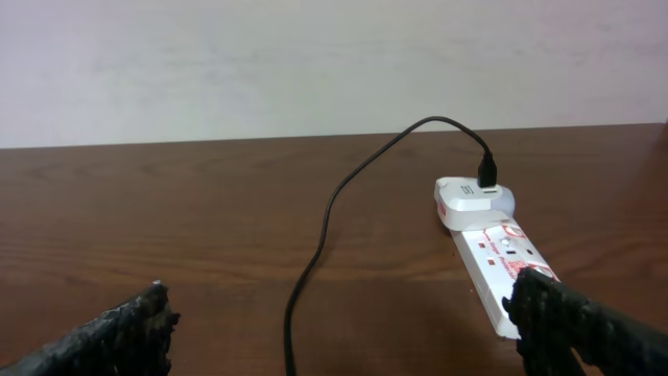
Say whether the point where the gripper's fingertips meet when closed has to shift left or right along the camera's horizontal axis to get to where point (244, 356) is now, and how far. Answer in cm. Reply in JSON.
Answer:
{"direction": "left", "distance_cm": 6.7}

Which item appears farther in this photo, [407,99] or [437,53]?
[407,99]

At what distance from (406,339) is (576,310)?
8.69 inches

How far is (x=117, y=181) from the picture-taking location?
522mm

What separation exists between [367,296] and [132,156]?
0.508 metres

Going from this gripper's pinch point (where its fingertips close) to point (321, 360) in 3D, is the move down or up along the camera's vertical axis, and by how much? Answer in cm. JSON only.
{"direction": "down", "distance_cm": 9.8}

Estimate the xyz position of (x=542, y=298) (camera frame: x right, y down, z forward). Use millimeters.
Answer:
(50, 27, 80)

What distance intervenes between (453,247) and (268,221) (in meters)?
0.213

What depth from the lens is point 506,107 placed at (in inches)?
23.34

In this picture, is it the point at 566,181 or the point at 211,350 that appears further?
the point at 566,181

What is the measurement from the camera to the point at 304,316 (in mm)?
293

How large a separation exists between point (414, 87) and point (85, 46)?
21.85 inches

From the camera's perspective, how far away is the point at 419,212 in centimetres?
41.2

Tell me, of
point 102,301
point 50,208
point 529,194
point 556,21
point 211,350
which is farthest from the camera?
point 556,21

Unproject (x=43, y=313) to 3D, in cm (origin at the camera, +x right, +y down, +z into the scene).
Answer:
(-26.5, 11.8, 30.9)

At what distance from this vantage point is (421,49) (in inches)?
21.50

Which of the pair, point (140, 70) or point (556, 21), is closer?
point (556, 21)

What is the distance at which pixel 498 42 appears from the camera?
538mm

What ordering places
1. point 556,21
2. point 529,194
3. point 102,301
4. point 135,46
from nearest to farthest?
point 102,301 → point 529,194 → point 556,21 → point 135,46

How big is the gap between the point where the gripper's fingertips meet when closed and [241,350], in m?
0.210

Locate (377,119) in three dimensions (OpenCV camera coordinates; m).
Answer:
(0.084, -0.120, 0.610)

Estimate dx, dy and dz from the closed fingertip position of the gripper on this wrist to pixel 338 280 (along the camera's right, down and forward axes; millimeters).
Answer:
(8, 56, 231)

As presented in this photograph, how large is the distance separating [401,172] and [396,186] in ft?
0.135

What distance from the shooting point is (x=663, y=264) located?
32.0 cm

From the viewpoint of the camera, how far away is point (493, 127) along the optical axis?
0.613m

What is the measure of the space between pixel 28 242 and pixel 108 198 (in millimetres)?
102

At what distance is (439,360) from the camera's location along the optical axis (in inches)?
9.94
